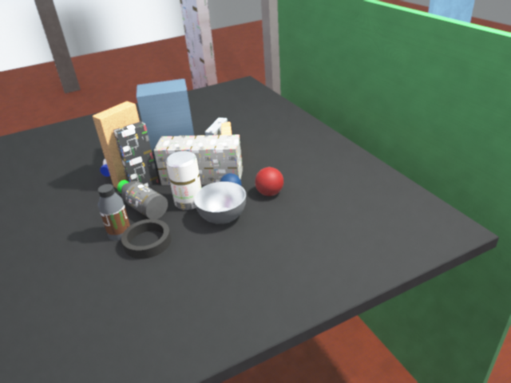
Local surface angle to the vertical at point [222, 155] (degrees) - 0 deg
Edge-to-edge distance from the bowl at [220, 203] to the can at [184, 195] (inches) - 0.5 in
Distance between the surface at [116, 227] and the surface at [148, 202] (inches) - 3.4 in
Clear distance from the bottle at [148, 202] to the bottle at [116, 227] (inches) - 1.3 in
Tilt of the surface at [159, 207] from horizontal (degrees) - 90 deg
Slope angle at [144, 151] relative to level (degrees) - 90 deg
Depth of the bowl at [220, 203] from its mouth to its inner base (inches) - 2.1 in
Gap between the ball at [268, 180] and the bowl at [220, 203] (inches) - 1.8 in
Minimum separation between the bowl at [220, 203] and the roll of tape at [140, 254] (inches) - 2.7 in
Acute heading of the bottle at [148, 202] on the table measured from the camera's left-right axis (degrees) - 43 deg
